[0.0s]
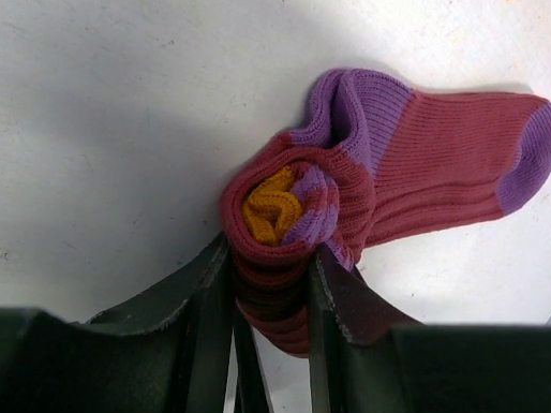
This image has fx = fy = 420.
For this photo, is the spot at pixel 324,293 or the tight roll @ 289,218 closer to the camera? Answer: The spot at pixel 324,293.
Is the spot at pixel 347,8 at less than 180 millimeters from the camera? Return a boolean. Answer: True
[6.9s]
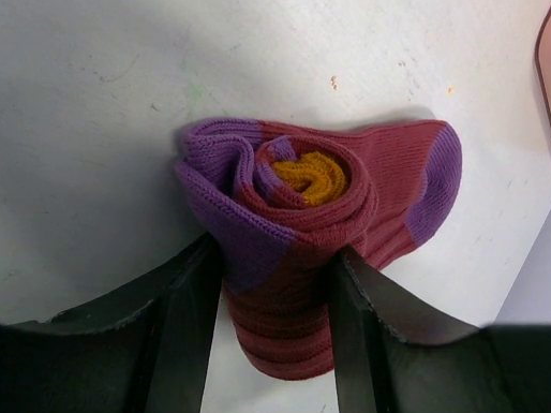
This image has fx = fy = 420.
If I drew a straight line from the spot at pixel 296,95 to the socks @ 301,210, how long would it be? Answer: 50 millimeters.
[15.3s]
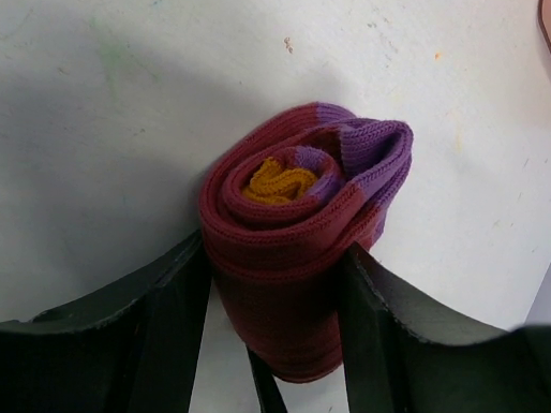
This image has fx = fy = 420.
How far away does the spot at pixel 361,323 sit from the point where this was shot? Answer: 94 millimeters.
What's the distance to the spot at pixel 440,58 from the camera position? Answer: 217 millimeters.
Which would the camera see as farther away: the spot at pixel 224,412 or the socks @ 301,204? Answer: The spot at pixel 224,412.
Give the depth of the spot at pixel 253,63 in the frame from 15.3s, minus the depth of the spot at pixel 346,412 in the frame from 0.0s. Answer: 79 millimeters.
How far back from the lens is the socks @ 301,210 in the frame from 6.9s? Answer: 126 millimeters.
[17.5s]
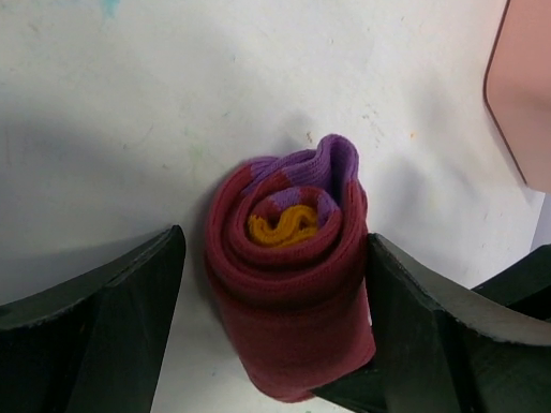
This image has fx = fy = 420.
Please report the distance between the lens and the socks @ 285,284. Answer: 137 millimeters.
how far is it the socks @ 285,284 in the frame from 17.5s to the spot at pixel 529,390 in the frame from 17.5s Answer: 90 millimeters.
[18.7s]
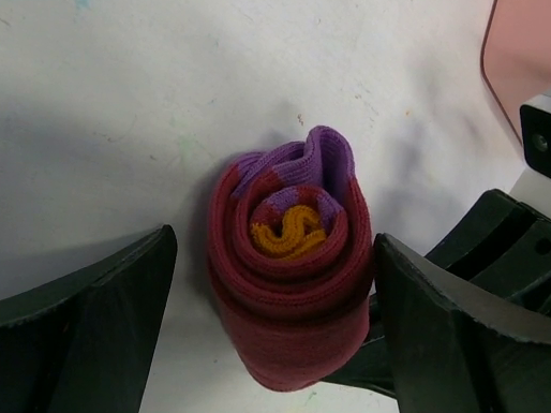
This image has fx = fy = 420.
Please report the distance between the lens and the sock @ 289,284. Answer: 138 millimeters.
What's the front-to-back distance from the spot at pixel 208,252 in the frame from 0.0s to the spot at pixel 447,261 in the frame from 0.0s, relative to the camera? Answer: 161 millimeters.
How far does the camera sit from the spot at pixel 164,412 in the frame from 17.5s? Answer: 171 millimeters.
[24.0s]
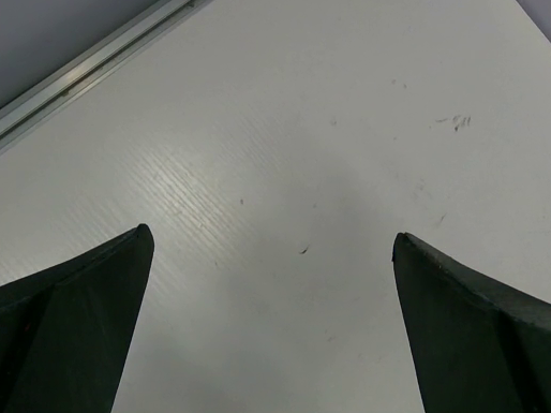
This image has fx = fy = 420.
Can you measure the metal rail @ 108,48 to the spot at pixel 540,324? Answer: 391 millimeters.
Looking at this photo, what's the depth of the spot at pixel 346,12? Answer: 405 millimeters.
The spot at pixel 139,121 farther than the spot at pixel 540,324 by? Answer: 278 millimeters.
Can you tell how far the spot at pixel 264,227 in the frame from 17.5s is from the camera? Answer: 147 millimeters.
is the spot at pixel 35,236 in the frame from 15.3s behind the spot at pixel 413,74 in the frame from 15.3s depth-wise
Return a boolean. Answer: False
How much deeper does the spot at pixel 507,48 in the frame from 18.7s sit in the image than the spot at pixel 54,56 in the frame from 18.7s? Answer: 208 millimeters.
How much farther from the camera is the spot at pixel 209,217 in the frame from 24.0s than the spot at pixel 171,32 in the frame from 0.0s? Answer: 242 millimeters.
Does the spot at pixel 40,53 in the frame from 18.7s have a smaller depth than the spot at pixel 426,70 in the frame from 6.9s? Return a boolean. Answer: True
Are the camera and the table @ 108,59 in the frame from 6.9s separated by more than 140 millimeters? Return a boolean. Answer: False
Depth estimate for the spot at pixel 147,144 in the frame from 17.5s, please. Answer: 140 millimeters.
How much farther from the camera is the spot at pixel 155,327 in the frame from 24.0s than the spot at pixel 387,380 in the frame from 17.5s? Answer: 220 millimeters.
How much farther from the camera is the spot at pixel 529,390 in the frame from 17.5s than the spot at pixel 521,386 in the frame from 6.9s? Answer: 21 millimeters.
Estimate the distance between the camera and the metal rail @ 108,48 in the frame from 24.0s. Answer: 370 millimeters.
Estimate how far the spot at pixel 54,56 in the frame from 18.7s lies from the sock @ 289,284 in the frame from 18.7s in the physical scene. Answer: 97 millimeters.
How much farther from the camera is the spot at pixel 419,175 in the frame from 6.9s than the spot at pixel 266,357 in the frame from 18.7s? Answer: 64 millimeters.
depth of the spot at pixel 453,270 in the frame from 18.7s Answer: 196 millimeters.
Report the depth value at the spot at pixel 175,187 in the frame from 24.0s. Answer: 349 millimeters.
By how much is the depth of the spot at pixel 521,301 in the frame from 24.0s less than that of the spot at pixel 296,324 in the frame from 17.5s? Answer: 58 millimeters.
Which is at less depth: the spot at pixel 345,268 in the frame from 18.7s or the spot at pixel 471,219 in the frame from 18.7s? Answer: The spot at pixel 345,268 in the frame from 18.7s.
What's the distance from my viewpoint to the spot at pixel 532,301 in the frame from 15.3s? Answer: 577 millimeters.
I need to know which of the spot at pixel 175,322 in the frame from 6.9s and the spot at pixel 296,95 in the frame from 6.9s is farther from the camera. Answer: The spot at pixel 296,95 in the frame from 6.9s.
